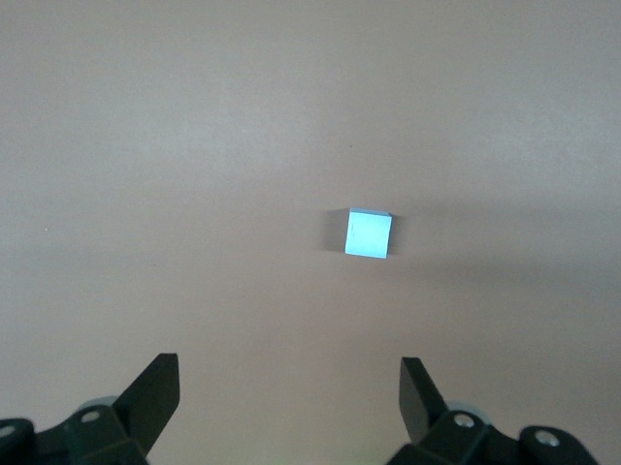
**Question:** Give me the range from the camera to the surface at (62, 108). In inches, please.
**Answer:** ~23.6 inches

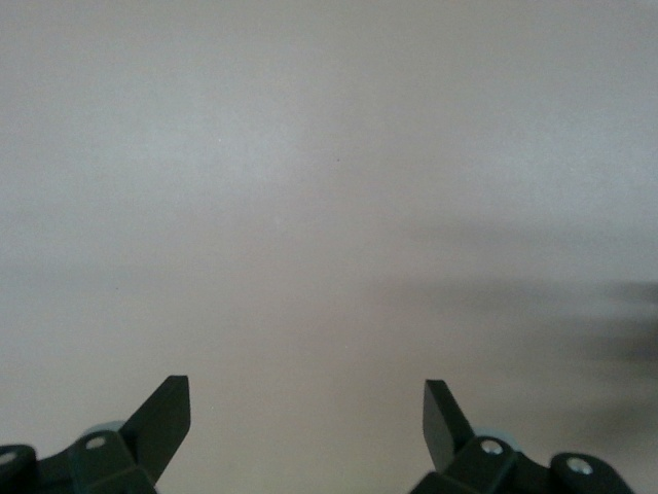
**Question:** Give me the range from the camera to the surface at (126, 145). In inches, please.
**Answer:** ~21.9 inches

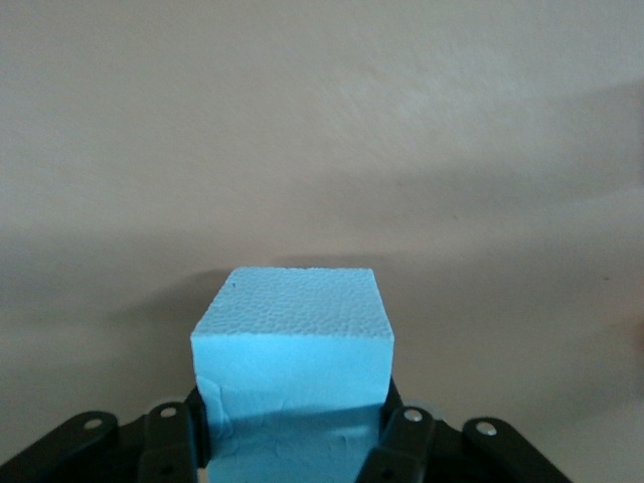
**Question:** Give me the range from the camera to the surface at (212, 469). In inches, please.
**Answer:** ~4.7 inches

